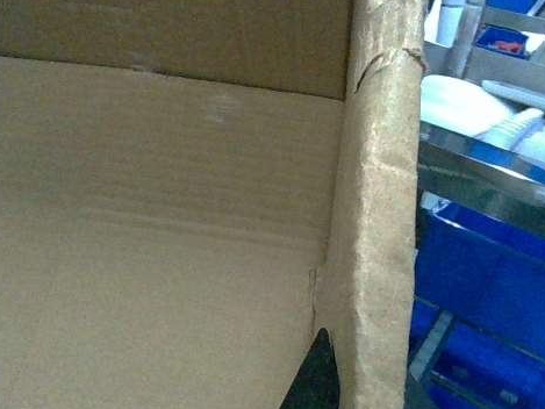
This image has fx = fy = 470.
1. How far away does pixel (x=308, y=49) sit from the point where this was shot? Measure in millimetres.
265 millimetres
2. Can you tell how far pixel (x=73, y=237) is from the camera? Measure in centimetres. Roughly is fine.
28 centimetres
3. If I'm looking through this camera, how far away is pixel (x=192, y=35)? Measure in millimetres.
278 millimetres
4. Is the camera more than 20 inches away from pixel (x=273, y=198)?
nope
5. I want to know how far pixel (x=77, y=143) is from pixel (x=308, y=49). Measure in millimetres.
157 millimetres
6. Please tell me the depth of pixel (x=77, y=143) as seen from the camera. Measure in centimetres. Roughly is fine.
31 centimetres
